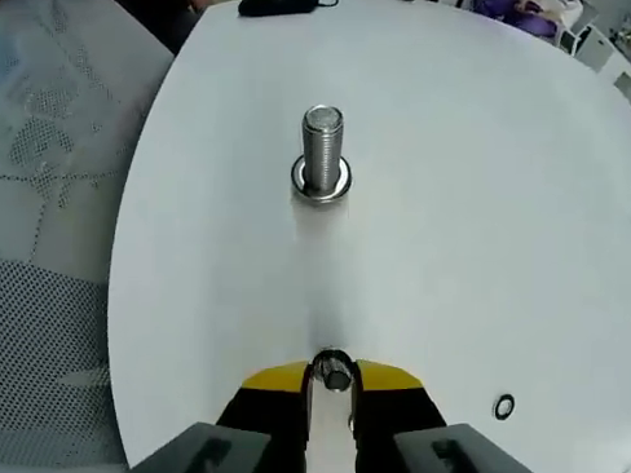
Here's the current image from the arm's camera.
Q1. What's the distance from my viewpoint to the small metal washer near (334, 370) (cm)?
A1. 11.6 cm

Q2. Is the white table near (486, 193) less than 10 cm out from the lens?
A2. Nope

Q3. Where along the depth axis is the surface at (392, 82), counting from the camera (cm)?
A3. 22.3 cm

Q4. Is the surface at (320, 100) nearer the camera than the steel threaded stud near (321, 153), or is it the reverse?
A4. The steel threaded stud near (321, 153)

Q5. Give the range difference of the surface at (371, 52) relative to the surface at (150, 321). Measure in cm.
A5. 9.4 cm

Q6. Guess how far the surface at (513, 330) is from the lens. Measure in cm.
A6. 14.3 cm

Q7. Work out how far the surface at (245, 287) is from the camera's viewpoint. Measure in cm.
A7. 15.7 cm

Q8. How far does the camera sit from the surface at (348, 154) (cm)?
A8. 19.0 cm

